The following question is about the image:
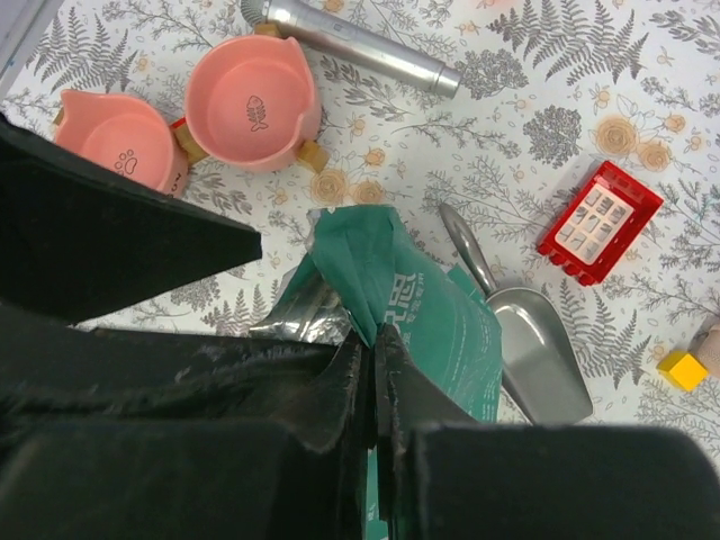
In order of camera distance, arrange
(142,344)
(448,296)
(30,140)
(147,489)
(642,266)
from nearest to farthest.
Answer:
(147,489)
(142,344)
(30,140)
(448,296)
(642,266)

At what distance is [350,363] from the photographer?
4.29 inches

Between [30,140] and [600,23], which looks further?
[600,23]

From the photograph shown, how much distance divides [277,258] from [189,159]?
0.450 ft

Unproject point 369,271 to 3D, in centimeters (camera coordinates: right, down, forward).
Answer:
(0.3, 0.0, 14.2)

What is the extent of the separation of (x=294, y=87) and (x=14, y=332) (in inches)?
18.11

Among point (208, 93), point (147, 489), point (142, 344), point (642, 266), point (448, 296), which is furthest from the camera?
point (208, 93)

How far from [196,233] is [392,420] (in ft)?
0.343

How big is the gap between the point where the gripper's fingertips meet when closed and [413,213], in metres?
0.352

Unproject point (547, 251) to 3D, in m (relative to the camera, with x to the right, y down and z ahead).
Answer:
(0.178, -0.018, 0.456)

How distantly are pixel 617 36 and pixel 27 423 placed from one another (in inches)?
22.51

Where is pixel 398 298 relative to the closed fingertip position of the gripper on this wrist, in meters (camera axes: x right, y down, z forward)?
(0.009, -0.011, 0.010)

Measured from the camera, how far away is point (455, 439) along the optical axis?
0.108ft

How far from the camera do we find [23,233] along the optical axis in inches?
5.06

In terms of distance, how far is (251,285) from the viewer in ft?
1.658

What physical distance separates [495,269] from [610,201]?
12.8 centimetres

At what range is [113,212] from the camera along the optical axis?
0.452 ft

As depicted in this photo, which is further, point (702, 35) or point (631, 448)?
point (702, 35)

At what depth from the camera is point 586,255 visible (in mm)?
463

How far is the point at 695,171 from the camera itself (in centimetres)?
45.9

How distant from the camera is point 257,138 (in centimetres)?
48.9

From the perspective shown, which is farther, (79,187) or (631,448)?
(79,187)

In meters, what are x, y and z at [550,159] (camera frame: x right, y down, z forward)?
(0.190, -0.110, 0.477)

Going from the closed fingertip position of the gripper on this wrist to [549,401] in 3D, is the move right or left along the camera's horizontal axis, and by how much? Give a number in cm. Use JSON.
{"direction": "right", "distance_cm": 17.7}

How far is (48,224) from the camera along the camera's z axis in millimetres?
130

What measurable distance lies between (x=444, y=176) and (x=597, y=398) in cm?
26.2

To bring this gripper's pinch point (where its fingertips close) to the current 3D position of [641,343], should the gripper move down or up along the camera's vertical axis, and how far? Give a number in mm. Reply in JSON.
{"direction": "down", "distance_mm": 50}
